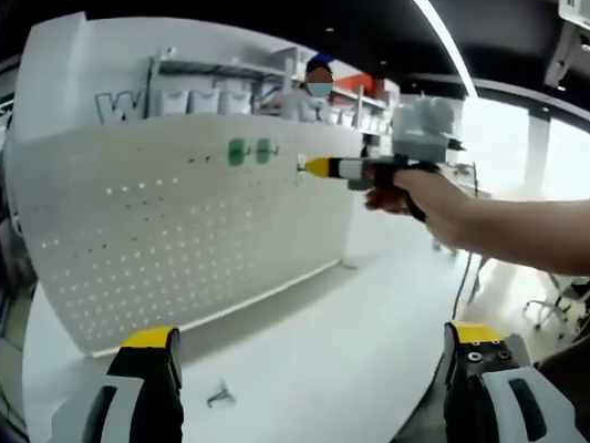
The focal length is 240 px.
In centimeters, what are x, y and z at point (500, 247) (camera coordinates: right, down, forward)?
(19.2, 2.5, 15.7)

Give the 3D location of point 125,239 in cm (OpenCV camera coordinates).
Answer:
(-24.6, 2.7, 27.6)

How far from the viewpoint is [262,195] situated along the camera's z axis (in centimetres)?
41.9

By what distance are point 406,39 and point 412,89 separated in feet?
7.238

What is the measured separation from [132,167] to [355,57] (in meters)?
4.333

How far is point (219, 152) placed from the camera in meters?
0.338

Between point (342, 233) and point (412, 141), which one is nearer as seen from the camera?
point (412, 141)

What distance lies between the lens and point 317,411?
25.8cm

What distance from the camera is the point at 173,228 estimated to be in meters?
0.326

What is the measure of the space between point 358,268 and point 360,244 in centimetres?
16.4

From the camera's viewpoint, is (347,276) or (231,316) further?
(347,276)

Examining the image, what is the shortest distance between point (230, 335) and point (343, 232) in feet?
1.308

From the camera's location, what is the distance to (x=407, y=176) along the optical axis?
0.221 metres

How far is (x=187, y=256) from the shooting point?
0.355 m

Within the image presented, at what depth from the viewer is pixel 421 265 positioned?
0.654m

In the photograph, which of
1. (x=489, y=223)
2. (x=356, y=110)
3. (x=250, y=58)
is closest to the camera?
(x=489, y=223)

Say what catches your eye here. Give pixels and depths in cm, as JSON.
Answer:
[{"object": "counter", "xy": [317, 369], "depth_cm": 33.5}]

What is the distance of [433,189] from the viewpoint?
200mm
